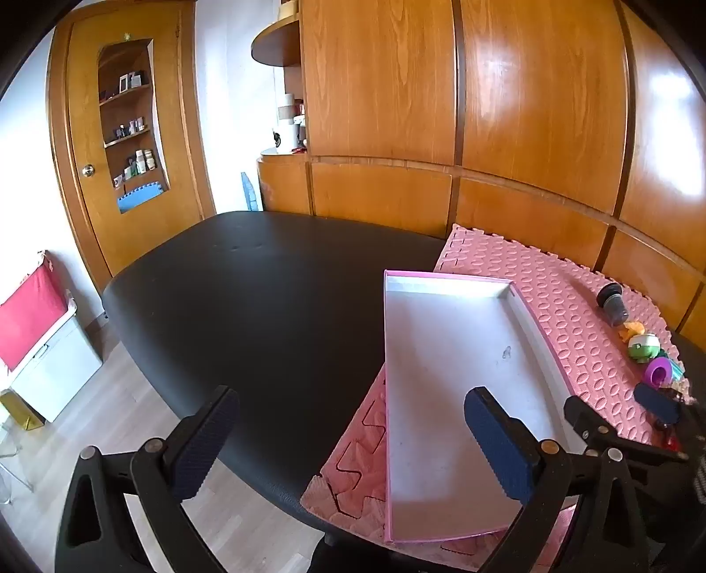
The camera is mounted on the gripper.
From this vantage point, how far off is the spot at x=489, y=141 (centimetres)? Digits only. 41.7
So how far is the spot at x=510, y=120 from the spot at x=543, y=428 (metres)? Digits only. 0.527
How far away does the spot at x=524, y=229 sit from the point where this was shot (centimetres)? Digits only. 48.3
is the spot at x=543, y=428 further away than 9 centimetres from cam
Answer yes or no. Yes.
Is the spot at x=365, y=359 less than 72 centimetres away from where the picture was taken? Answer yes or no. Yes.
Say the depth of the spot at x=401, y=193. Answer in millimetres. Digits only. 585
